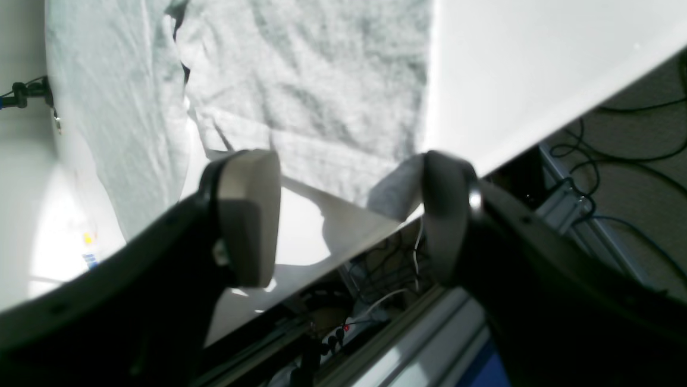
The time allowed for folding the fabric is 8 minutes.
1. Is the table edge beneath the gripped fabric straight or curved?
Straight
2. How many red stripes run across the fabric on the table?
There are no red stripes, as the fabric is a plain mottled grey.
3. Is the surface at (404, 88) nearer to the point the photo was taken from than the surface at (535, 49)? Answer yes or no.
no
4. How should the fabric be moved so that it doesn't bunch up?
Pinch it securely near an edge and lift it slowly, keeping it spread out.
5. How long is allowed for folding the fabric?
The time allowed for folding is 8 minutes.
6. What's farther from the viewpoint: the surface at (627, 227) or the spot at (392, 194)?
the surface at (627, 227)
